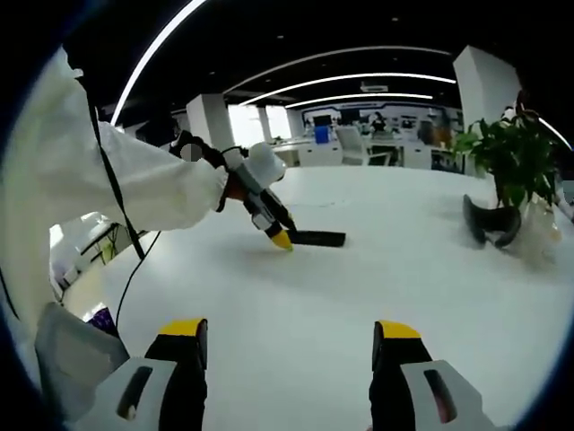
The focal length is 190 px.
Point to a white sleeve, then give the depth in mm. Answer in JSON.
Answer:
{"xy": [134, 184], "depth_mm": 209}

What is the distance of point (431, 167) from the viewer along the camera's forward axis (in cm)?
178.4

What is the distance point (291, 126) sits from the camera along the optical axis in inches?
196.49

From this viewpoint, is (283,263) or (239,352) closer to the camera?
(239,352)

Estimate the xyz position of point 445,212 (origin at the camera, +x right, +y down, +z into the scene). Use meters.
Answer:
(0.432, -0.051, 0.388)

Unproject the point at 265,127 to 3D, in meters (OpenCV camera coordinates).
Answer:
(-0.645, -2.874, 4.666)

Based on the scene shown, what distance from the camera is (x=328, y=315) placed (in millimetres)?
231

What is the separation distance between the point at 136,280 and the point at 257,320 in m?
0.373

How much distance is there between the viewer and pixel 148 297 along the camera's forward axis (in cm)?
30.6

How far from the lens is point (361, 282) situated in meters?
0.269

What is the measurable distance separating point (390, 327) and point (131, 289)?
52.0cm

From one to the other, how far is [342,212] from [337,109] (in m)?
5.416

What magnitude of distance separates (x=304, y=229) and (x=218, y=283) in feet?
0.755

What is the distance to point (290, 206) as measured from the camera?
59.4 centimetres

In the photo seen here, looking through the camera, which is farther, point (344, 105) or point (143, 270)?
point (344, 105)

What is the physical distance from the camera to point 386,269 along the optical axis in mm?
278

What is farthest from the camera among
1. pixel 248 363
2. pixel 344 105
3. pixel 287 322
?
pixel 344 105

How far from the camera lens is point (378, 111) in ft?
13.555
